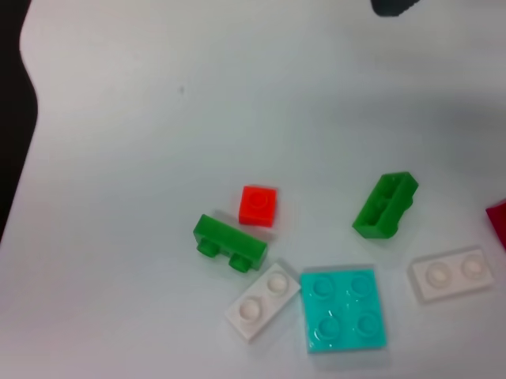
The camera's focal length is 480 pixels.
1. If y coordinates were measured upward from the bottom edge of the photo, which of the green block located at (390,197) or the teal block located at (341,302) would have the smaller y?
the teal block
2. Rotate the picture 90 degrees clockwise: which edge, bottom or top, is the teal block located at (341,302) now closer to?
bottom
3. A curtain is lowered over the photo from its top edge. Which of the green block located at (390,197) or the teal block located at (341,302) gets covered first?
the green block
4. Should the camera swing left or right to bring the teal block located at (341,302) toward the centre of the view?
right
